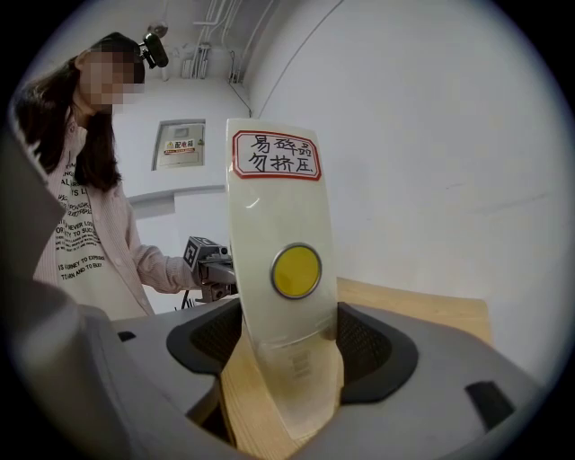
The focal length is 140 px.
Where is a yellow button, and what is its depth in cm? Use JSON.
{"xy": [296, 272], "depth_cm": 8.7}
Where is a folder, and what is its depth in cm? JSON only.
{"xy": [270, 216], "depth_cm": 9.2}
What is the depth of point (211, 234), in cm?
106.6
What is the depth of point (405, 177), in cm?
31.6
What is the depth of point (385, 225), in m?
0.400
